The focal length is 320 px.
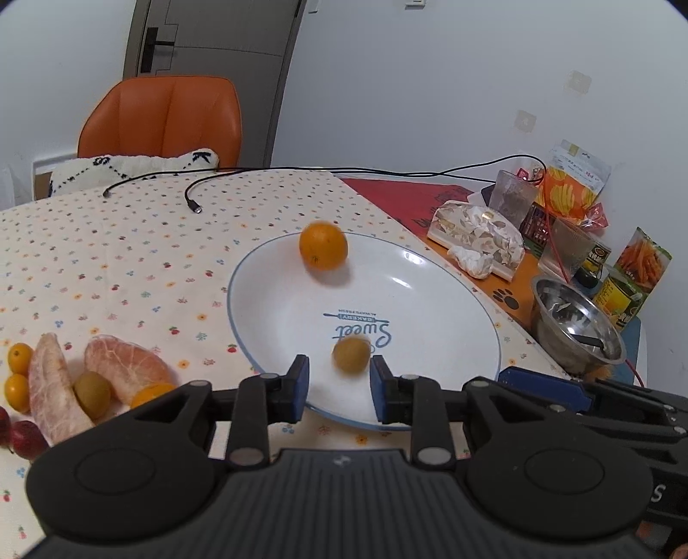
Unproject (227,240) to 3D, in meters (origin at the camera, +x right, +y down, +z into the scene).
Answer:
(-0.120, -0.050, 0.321)

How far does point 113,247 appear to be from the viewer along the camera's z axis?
0.27m

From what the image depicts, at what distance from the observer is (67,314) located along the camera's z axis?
0.610ft

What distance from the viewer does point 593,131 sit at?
1.715 feet

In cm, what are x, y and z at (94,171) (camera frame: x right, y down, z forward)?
(-59.7, -28.0, 56.3)

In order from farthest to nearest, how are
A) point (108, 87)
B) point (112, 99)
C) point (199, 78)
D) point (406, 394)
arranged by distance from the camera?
point (108, 87), point (199, 78), point (112, 99), point (406, 394)

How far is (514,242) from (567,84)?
0.58 metres

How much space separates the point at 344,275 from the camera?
29.7cm

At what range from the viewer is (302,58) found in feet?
4.42

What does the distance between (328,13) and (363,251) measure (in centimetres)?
152.3

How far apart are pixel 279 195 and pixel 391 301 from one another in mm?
248

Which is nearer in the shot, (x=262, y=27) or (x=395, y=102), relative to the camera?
(x=395, y=102)

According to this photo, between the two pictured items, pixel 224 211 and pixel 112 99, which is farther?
pixel 112 99

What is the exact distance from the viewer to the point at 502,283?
406mm

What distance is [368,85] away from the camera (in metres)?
1.07

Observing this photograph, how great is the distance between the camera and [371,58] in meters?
1.02

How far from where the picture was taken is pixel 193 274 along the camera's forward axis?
0.26 m

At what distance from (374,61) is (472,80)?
45.3 cm

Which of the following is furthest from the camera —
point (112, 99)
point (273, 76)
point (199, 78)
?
point (273, 76)

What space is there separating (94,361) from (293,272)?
176 mm

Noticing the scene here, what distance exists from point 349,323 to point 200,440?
0.627 feet

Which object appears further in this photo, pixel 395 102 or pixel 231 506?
pixel 395 102

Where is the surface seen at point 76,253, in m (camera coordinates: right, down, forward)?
(-0.273, -0.035, 0.244)
